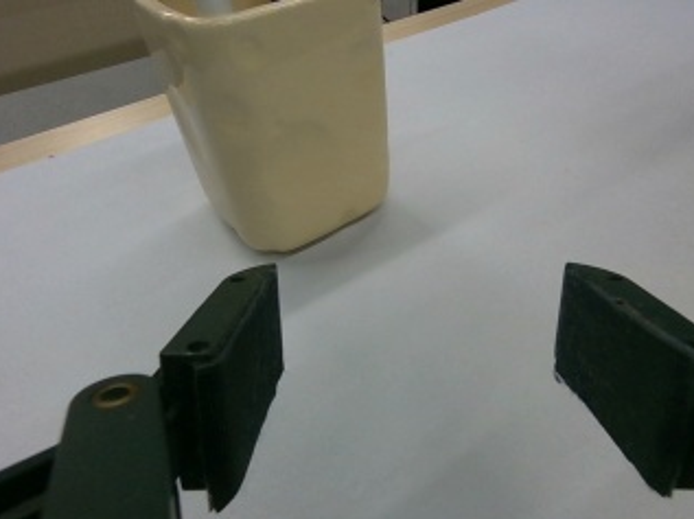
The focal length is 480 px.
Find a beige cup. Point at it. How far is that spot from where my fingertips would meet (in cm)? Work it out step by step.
Where the fingertips would meet: pixel (420, 294), depth: about 11.4 cm
Beige cup: pixel (272, 66), depth: about 16.9 cm
Forward = object depth - fingertip depth = 16.9 - 11.4 = 5.5 cm
Right of the fingertips: about -4.8 cm
Down from the fingertips: about -7.8 cm
Straight-line distance = sqrt(forward^2 + right^2 + down^2) = sqrt(5.5^2 + (-4.8)^2 + (-7.8)^2) = 10.7 cm
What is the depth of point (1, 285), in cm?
23.5
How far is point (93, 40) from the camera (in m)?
1.340
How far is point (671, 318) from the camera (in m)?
0.075
